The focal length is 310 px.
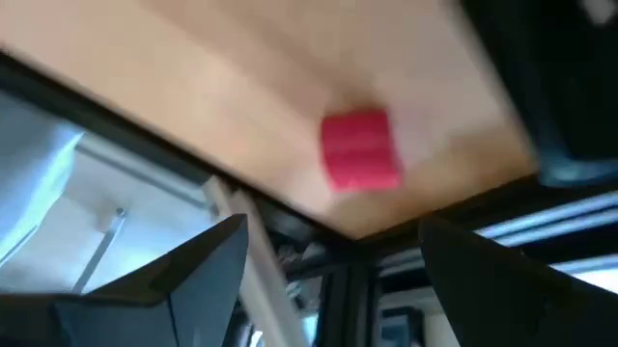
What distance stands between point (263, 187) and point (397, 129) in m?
0.092

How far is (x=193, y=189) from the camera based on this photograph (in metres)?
0.203

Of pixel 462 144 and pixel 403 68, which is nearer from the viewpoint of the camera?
pixel 403 68

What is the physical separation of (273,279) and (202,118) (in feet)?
0.316

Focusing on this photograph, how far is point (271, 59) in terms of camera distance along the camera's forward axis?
0.120 metres

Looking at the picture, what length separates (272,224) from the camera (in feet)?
0.728

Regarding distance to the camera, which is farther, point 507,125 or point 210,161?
point 210,161

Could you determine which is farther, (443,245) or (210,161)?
(210,161)

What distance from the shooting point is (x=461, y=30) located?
98 millimetres

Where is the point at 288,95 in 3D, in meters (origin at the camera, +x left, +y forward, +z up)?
(0.008, 0.133, 0.032)

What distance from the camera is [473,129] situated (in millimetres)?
128

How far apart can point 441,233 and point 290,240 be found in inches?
6.37

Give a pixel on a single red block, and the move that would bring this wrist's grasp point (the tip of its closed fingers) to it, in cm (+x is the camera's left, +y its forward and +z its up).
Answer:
[359, 148], offset (-1.1, 2.0, 2.8)

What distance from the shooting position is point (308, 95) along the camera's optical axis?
0.428 ft

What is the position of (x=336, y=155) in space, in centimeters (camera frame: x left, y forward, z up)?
(-1.2, 13.3, 0.7)

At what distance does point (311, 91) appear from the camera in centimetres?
12.8

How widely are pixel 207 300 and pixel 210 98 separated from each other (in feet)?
0.320

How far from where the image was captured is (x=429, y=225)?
0.323 feet
